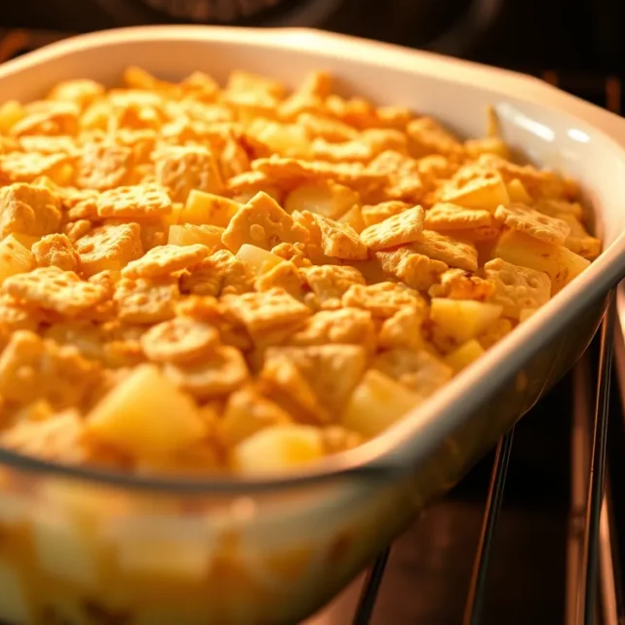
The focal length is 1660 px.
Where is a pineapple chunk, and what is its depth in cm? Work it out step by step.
Location: (146, 415)
Endpoints: (91, 411), (205, 419)
Size in pixels = sqrt((205 - 91)**2 + (419 - 411)**2) = 114 px
Physical size ~ 2.9 cm
Depth = focal length * physical size / size in pixels = 1660 * 2.9 / 114 = 42.2 cm
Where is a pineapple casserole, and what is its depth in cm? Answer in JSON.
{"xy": [159, 270], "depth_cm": 48.7}
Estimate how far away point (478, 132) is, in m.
0.62
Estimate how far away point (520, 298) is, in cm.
50.1
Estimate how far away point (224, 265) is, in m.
0.50
